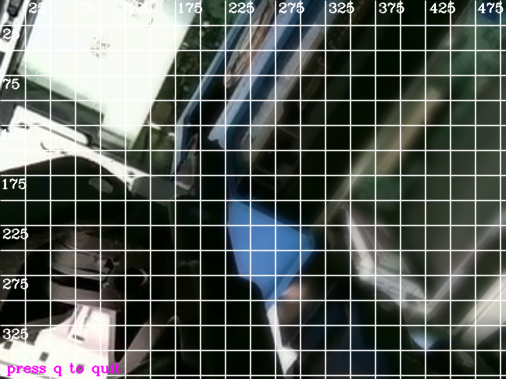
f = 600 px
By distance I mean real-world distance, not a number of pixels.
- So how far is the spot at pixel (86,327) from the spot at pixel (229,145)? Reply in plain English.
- The direct distance between the spot at pixel (86,327) and the spot at pixel (229,145) works out to 50.0 centimetres.
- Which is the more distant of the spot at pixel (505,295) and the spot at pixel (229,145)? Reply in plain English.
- Of the spot at pixel (505,295) and the spot at pixel (229,145), the more distant from the viewpoint is the spot at pixel (505,295).
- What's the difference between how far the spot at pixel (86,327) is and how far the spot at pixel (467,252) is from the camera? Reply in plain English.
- The front-to-back separation from the spot at pixel (467,252) back to the spot at pixel (86,327) is 19.1 centimetres.
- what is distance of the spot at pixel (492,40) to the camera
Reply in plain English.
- In this image, the depth of the spot at pixel (492,40) is roughly 49.6 centimetres.
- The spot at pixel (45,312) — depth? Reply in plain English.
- Looking through the camera, the spot at pixel (45,312) is about 10.0 centimetres away.
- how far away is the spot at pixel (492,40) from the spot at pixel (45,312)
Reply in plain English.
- A straight line from the spot at pixel (45,312) to the spot at pixel (492,40) would be 47.8 centimetres long.
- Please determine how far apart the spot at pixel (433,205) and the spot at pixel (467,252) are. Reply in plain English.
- In the real scene, the spot at pixel (433,205) and the spot at pixel (467,252) are separated by 9.6 centimetres, point to point.
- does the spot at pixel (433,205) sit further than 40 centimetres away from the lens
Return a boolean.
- true
